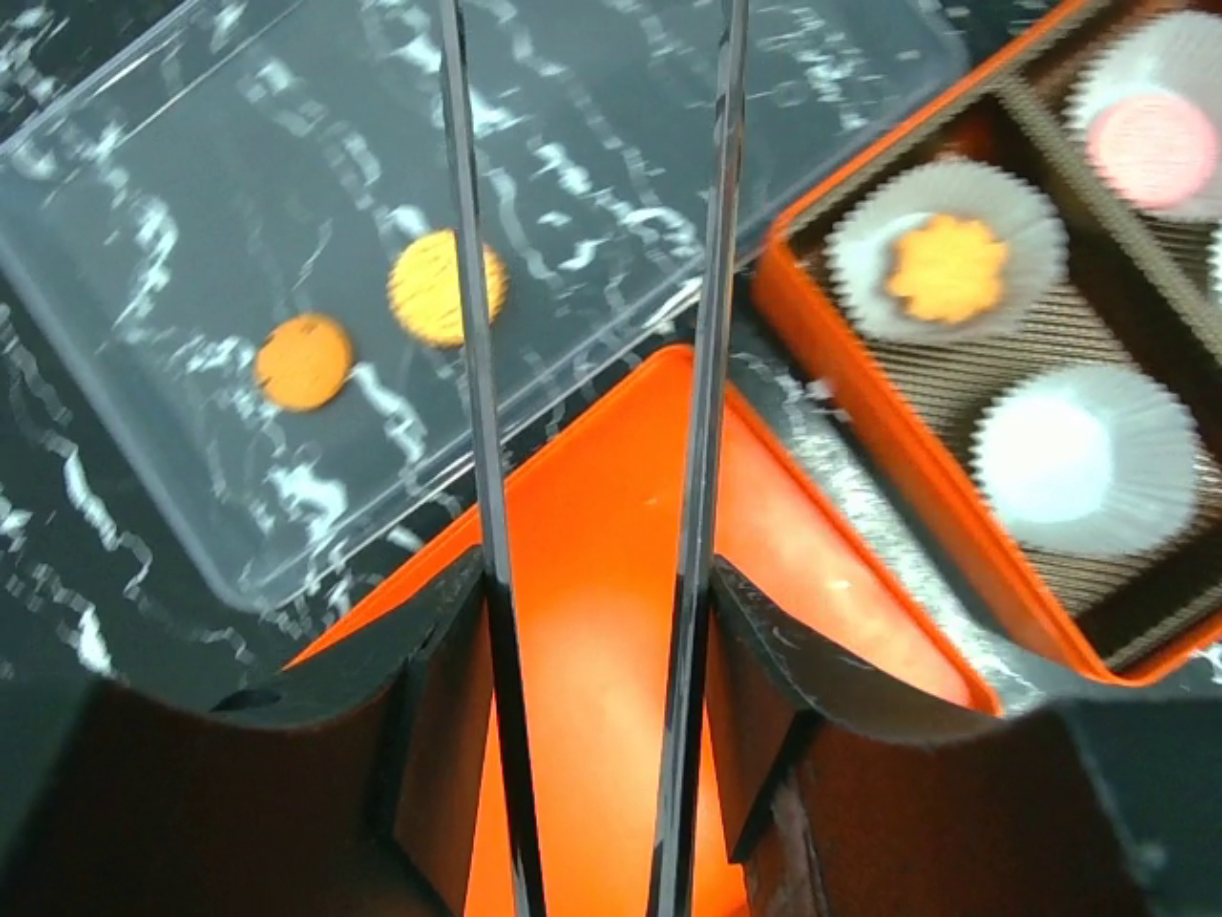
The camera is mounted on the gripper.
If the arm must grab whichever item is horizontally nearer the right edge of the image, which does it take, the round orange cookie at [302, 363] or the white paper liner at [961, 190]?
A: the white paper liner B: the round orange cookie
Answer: A
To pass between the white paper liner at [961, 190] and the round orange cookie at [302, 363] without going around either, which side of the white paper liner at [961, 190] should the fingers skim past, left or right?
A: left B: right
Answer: A
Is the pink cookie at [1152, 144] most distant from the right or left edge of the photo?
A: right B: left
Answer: B
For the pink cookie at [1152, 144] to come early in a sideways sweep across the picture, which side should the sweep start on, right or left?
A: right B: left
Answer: A
